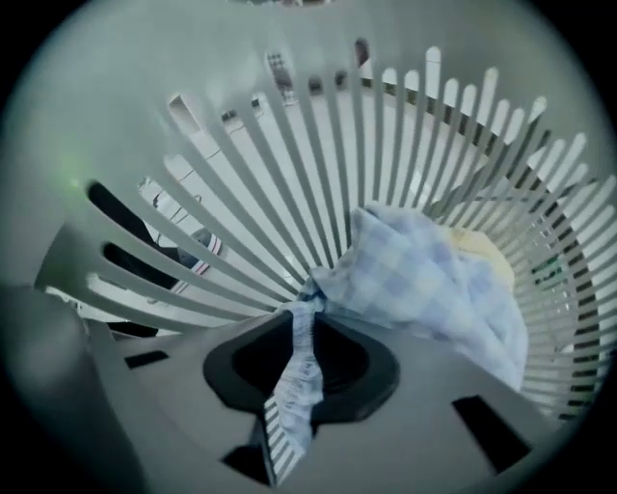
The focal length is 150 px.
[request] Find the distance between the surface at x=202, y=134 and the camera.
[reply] 145.2 centimetres
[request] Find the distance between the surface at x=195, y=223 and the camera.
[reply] 39.8 centimetres
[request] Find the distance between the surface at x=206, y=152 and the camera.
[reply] 85.8 centimetres
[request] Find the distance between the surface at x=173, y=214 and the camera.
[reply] 48.4 centimetres
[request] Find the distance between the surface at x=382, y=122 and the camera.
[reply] 8.2 centimetres
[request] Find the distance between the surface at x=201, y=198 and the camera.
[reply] 48.6 centimetres
